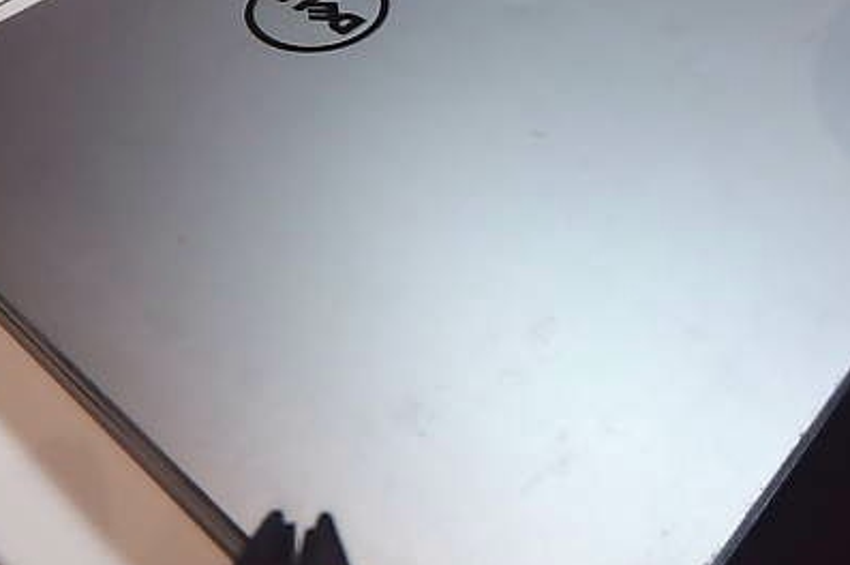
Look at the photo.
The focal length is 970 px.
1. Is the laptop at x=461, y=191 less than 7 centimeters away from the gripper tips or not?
No.
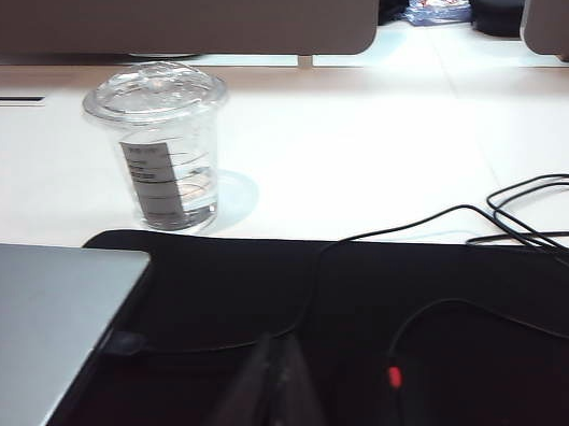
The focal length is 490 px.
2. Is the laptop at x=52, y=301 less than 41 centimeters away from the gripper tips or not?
Yes.
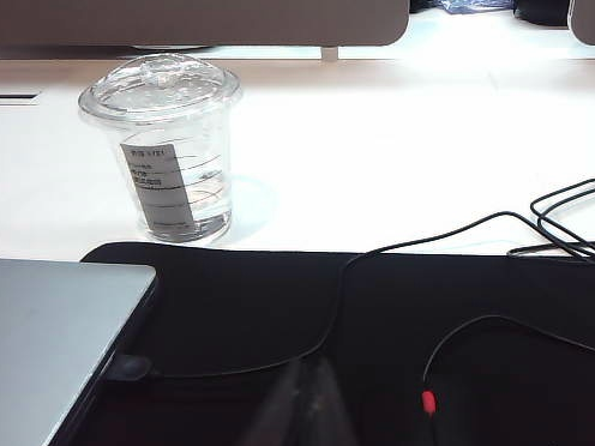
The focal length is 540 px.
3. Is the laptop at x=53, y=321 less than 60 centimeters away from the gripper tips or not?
Yes.
